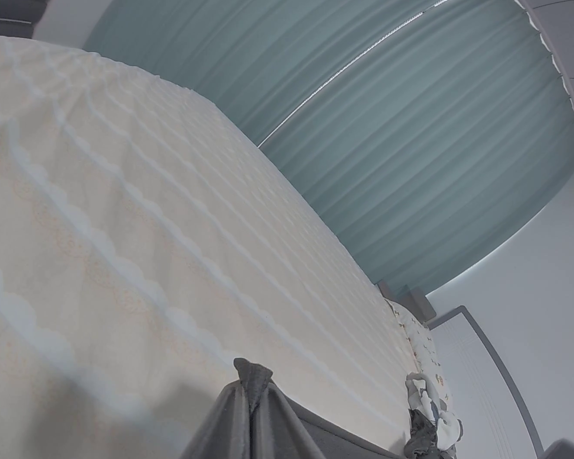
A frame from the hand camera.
the spot at (193, 129) or the spot at (174, 156) farther away = The spot at (193, 129)
the spot at (100, 203) or the spot at (259, 196) farther away = The spot at (259, 196)
the spot at (285, 373) or the spot at (354, 253) farther away = The spot at (354, 253)
distance camera to the spot at (308, 398) = 8.2 in
est. distance the spot at (308, 398) to the spot at (354, 253) = 60.2 in
